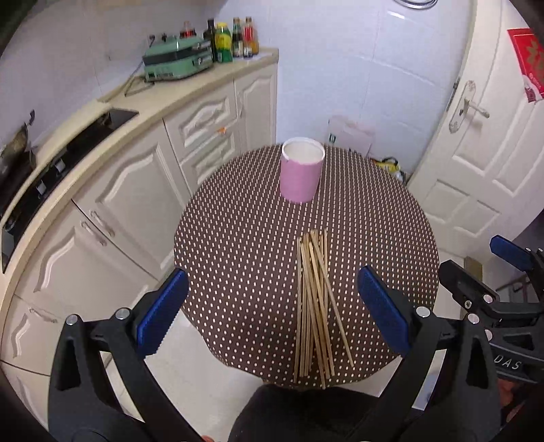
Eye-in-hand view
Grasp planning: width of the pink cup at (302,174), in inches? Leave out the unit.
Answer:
3.0
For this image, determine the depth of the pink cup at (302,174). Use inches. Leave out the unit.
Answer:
14.5
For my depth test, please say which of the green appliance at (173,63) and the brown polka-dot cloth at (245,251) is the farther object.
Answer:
green appliance
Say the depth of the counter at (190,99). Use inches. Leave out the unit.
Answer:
25.2
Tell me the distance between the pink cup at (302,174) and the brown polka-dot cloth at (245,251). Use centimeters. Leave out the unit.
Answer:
17.0
